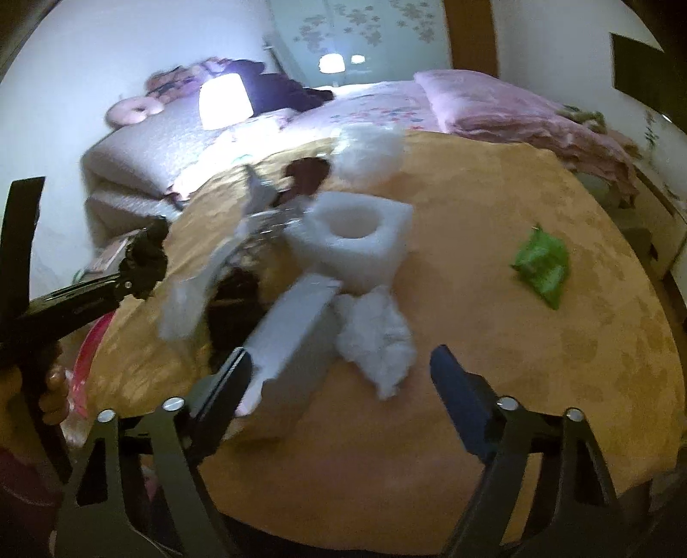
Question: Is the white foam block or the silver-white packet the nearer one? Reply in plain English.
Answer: The closer one is the silver-white packet.

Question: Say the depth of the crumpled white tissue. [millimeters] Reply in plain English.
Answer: 144 mm or so.

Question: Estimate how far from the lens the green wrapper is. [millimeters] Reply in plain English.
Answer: 155 mm, roughly.

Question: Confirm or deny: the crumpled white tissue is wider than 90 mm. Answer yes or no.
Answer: No.

